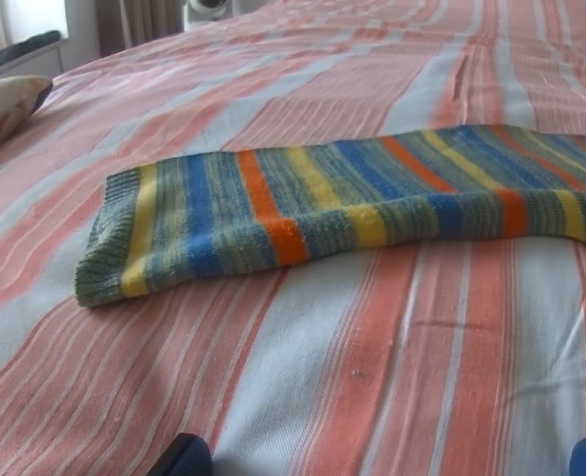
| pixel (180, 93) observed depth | 35 centimeters |
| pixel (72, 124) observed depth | 34 centimeters |
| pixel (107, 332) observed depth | 13 centimeters |
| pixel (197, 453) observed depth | 9 centimeters |
